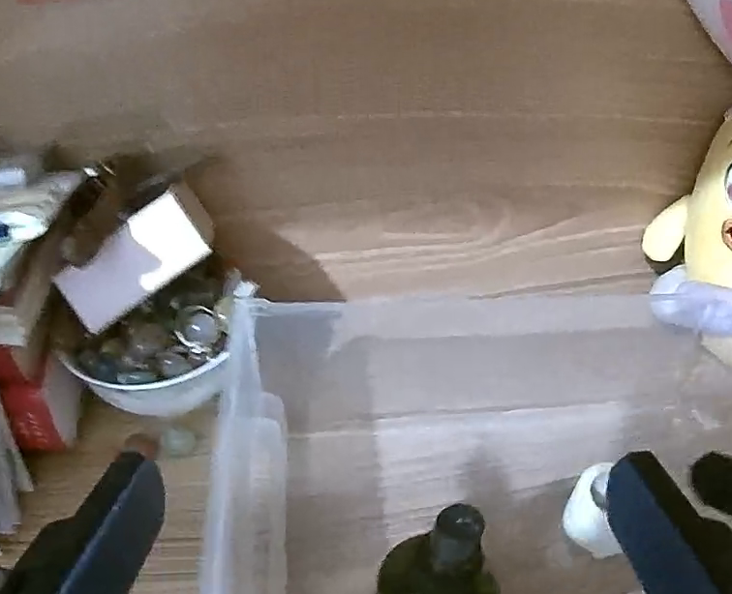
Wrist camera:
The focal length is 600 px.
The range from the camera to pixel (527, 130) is 0.34 m.
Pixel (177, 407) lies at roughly 0.27 m from the camera.
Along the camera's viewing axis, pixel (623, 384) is 0.31 m out.
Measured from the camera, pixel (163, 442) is 0.28 m away.
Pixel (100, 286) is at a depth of 0.25 m.
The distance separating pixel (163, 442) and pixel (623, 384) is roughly 0.25 m.
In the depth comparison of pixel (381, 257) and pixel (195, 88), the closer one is pixel (195, 88).
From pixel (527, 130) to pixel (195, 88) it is 0.19 m.
